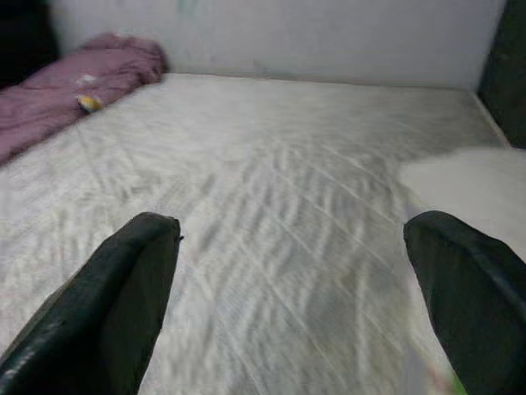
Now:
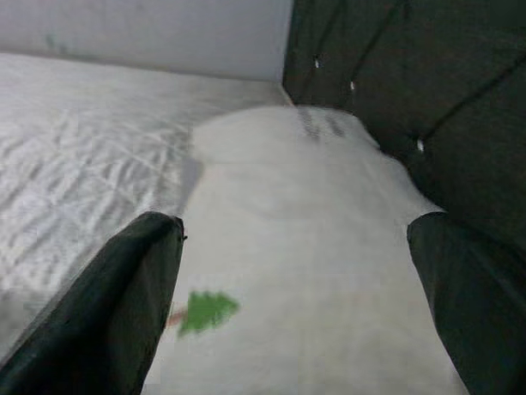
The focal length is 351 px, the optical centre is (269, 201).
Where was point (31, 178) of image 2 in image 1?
[265, 202]
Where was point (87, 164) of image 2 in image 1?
[304, 191]
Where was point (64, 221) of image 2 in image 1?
[298, 247]
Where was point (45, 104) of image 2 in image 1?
[261, 127]
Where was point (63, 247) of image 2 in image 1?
[302, 273]
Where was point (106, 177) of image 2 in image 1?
[321, 205]
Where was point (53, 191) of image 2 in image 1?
[284, 217]
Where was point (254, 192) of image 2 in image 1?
hidden
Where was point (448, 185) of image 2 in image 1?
out of view
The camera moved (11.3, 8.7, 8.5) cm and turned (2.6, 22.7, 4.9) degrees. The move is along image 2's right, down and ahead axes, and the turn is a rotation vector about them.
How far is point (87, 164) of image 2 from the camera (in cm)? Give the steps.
Match in image 1: (304, 191)
Lens distortion: small
Corrected for the turn = (304, 191) rotated by (-2.6, -22.7, -4.9) degrees = (161, 210)
Shift in x = 161 - 87 = 74 px
Pixels from centre = 161 - 269 = -108 px
Depth = (focal length × move right - pixels from centre × move ahead) / shift = (351 × 11.3 - (-108) × 8.5) / 74 = (3966.3 - (-918)) / 74 = 4884.3 / 74 = 66.0 cm
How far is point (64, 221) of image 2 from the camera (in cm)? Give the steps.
Match in image 1: (298, 247)
Lens distortion: small
Corrected for the turn = (298, 247) rotated by (-2.6, -22.7, -4.9) degrees = (160, 269)
Shift in x = 160 - 64 = 96 px
Pixels from centre = 160 - 269 = -109 px
Depth = (focal length × move right - pixels from centre × move ahead) / shift = (351 × 11.3 - (-109) × 8.5) / 96 = (3966.3 - (-926.5)) / 96 = 4892.8 / 96 = 51.0 cm
